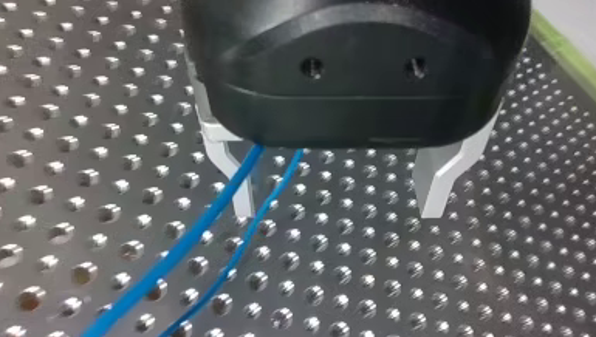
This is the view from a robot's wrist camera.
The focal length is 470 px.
Q: Pixel 126,336 or pixel 361,173: which one is nearer the camera?
A: pixel 126,336
Q: Determine the distance from pixel 71,122 to pixel 126,336. (in centimeters) No need to be exact.
A: 10 centimeters
Q: Give me the range from the camera to pixel 71,122. (in centimeters) No need to be exact.
A: 22 centimeters
Q: Looking at this photo, what's the depth of pixel 181,183, in centimeters? No need to be exact.
A: 23 centimeters
Q: What is the Euclidean distance between pixel 387,283 and pixel 181,183, in centimeters? No need to be exact.
A: 12 centimeters
Q: Checking: how far is pixel 387,283 from my camera right now, in centimeters? No need to be exact.
A: 24 centimeters
Q: Compute the norm of the vector from pixel 361,173 to pixel 384,122. (in centimeters) No need to be exact.
A: 19 centimeters
Q: Of the two, pixel 384,122 and pixel 194,258, which one is farther back?
A: pixel 194,258
